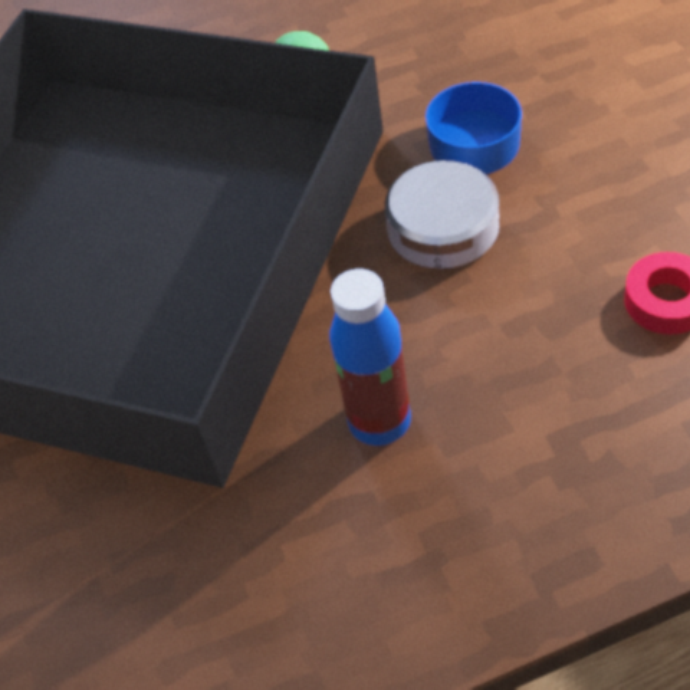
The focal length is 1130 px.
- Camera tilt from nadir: 37°
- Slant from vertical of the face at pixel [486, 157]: 2°
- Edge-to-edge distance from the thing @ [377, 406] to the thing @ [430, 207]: 11 centimetres
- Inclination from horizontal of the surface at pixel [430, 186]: 0°
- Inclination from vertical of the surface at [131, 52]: 0°
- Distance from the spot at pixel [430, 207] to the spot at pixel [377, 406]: 19 centimetres
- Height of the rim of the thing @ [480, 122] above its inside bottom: 3 centimetres
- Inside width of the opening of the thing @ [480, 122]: 7 centimetres
